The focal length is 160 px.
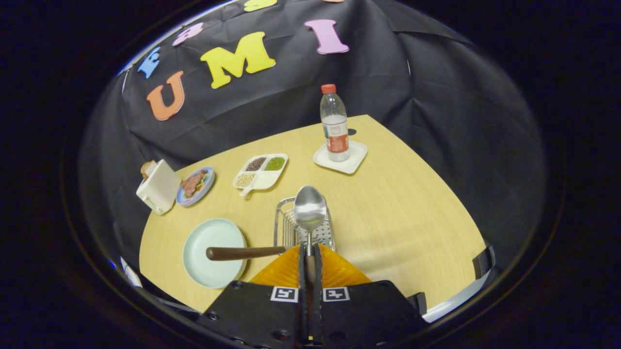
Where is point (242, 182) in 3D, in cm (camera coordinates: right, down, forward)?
(-20.9, 1.5, 42.1)

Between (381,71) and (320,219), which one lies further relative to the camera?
(381,71)

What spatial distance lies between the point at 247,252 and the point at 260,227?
210mm

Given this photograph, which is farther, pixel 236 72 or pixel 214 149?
pixel 214 149

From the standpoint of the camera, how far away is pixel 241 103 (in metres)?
0.641

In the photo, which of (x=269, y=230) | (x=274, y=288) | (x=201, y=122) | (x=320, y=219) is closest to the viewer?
(x=274, y=288)

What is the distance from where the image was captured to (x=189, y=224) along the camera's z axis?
1.117 ft

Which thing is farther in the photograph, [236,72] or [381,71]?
[381,71]

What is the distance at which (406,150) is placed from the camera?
394 millimetres

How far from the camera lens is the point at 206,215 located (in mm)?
362

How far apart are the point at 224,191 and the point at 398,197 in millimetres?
476

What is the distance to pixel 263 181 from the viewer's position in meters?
0.415

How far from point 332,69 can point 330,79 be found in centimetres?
7.3

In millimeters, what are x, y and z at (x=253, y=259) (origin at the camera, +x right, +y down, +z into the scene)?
(-119, 180, 249)

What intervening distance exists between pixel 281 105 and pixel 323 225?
699 mm

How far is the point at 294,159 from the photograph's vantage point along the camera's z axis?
481mm

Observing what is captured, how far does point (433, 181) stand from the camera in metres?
0.289

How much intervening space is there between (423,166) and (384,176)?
0.408 feet

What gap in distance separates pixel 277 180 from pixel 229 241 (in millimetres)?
222

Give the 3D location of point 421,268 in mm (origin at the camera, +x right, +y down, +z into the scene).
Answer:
(175, 169, 164)

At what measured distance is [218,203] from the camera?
15.42 inches

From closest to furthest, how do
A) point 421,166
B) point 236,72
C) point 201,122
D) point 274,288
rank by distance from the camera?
point 274,288 < point 421,166 < point 236,72 < point 201,122

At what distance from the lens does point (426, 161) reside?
773 mm
